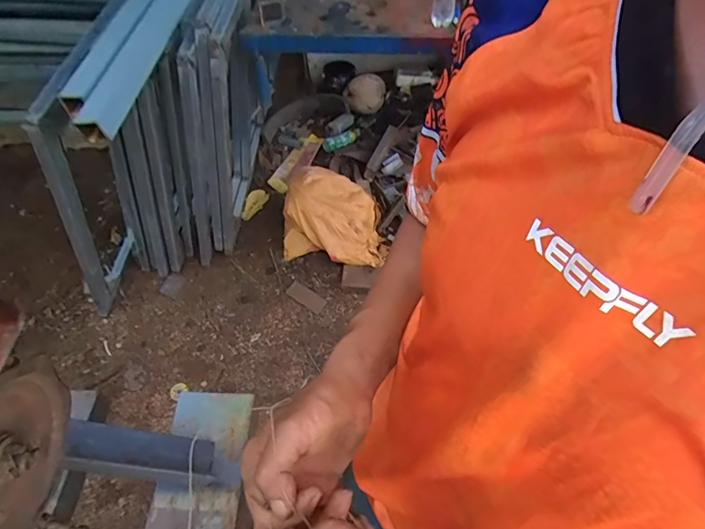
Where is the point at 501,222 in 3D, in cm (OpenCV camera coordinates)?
(7.1, -2.0, 21.5)

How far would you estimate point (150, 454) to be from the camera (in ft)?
1.626

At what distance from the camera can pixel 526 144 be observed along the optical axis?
0.660 feet

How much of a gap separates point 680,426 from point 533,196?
0.101 m

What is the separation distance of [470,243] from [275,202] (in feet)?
5.723

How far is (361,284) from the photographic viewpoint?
163.7 centimetres

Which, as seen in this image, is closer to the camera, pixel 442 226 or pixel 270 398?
pixel 442 226

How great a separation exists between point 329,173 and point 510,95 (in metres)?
1.559

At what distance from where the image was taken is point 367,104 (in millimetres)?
2200

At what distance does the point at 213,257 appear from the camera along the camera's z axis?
1.711 meters

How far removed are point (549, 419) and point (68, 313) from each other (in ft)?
6.022

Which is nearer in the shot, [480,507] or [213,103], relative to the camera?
[480,507]

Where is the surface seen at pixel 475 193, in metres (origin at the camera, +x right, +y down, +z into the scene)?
(0.065, -0.038, 0.239)

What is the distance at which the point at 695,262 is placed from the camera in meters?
0.147

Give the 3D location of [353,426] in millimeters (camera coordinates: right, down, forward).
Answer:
(1, 121, 339)

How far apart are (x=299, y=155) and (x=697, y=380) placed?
2.046 m

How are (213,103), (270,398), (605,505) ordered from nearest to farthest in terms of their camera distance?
1. (605,505)
2. (213,103)
3. (270,398)

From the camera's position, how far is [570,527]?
0.686ft

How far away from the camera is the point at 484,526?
0.904 ft

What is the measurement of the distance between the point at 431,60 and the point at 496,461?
2.368 meters

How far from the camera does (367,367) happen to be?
36.2 cm

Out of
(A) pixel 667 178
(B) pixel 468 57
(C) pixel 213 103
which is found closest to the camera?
(A) pixel 667 178
